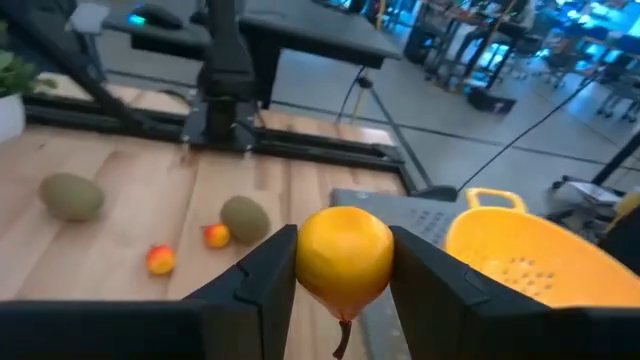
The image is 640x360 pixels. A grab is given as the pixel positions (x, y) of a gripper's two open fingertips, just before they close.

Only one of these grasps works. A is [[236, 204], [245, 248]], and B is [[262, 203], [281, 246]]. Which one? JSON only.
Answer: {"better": "A", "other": "slips"}

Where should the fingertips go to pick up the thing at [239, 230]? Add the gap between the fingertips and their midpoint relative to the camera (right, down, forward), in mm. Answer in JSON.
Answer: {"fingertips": [[215, 214], [269, 241]], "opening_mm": 85, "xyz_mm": [-105, 61, 445]}

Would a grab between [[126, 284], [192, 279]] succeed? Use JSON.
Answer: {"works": false, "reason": "misses"}

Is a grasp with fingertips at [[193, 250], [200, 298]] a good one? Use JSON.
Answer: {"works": false, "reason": "misses"}

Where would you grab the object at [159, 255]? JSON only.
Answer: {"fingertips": [[137, 267], [184, 261]]}

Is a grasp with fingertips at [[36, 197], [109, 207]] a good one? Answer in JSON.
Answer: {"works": true}

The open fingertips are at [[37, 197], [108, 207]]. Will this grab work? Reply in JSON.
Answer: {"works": true}

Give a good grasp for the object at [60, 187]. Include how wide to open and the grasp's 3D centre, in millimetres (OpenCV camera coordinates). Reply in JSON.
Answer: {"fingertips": [[32, 218], [107, 187]], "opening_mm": 85, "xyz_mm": [-308, 23, 406]}

